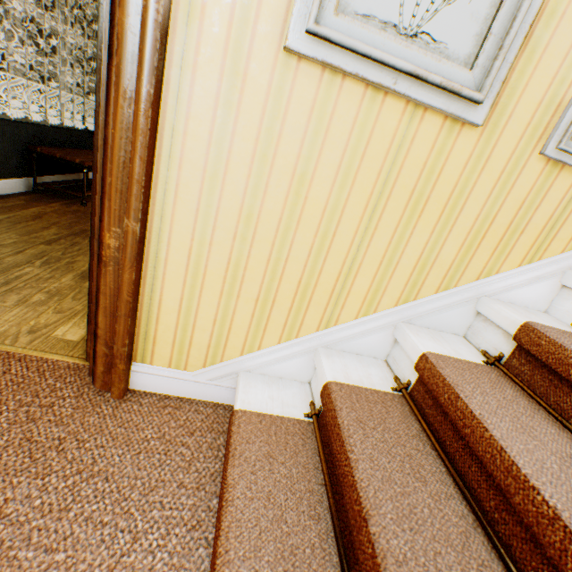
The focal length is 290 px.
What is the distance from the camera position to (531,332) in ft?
3.59

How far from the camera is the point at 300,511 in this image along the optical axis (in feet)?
3.02

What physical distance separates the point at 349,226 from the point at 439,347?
668mm

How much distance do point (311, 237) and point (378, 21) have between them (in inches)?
28.6

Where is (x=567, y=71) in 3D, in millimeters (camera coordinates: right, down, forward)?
(1009, -769, 1023)

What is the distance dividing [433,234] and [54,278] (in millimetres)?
2492

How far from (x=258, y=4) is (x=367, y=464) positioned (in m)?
1.46

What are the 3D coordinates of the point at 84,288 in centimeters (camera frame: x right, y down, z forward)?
(-148, 2, 210)

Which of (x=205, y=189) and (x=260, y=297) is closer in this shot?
(x=205, y=189)

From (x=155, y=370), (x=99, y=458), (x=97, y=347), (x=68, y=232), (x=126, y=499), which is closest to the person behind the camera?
(x=126, y=499)

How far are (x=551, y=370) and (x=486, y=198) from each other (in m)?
0.70

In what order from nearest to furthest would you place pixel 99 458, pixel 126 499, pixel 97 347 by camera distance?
pixel 126 499 < pixel 99 458 < pixel 97 347

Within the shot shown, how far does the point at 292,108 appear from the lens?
1008 mm

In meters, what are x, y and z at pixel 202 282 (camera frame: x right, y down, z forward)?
(-0.36, -0.01, 1.25)

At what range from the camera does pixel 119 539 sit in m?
0.92

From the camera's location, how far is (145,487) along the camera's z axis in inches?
42.2

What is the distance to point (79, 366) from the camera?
1470 mm

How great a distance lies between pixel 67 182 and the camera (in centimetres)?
399

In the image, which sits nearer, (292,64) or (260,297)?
(292,64)

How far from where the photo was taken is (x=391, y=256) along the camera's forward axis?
126 cm

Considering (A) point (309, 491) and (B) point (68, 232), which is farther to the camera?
(B) point (68, 232)

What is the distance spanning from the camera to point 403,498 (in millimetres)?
808

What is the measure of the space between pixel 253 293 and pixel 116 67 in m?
0.90
